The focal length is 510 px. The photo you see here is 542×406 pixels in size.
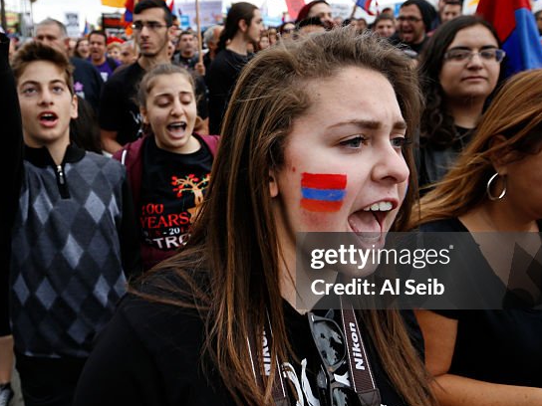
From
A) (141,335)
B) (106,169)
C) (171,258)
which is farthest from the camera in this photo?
(106,169)

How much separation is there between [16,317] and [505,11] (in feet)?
11.5

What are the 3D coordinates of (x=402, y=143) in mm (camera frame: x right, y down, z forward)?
(308, -147, 1282)

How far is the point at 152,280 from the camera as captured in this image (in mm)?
1159

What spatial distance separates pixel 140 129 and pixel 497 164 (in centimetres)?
265

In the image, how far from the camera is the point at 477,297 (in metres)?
1.67

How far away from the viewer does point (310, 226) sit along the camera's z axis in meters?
1.13

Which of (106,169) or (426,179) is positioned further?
(426,179)

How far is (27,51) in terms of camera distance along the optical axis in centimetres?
212

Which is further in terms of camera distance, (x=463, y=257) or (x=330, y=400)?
(x=463, y=257)

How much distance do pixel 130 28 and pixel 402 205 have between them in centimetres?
697

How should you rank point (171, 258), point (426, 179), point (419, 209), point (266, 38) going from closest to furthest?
point (171, 258) → point (419, 209) → point (426, 179) → point (266, 38)

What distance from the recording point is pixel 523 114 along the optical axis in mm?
1862

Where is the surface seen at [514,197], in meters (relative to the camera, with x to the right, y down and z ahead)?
(0.81, -0.03, 1.88)

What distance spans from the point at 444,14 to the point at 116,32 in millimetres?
6689

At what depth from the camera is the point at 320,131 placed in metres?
1.10

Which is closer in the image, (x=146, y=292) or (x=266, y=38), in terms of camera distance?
(x=146, y=292)

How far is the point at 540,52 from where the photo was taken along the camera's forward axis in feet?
11.9

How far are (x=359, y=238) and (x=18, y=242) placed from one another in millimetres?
1446

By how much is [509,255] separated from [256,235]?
106 centimetres

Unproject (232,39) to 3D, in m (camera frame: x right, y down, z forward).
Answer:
(-0.37, -1.55, 4.70)

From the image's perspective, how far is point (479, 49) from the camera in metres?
3.02

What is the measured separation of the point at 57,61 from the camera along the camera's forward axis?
2190 mm
